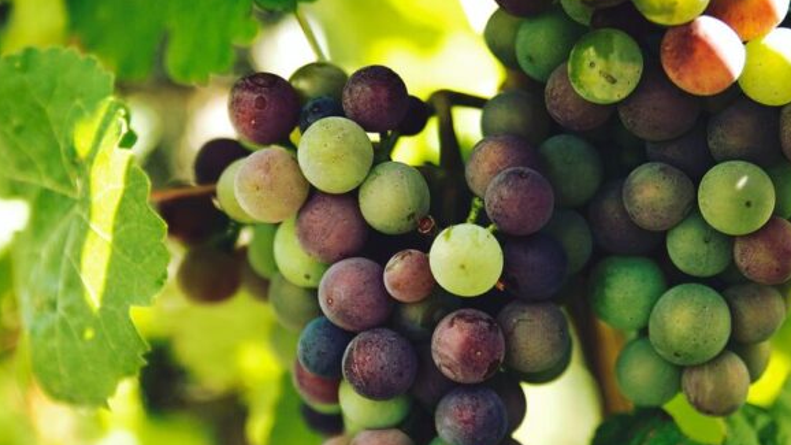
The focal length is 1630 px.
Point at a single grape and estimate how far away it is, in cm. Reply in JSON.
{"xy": [702, 56], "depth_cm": 29.1}
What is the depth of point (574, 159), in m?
0.316
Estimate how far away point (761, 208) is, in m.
0.301
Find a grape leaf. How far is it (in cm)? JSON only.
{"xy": [74, 218], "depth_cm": 34.4}
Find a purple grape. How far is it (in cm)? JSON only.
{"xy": [379, 364], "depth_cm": 30.7}
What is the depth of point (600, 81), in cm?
29.6
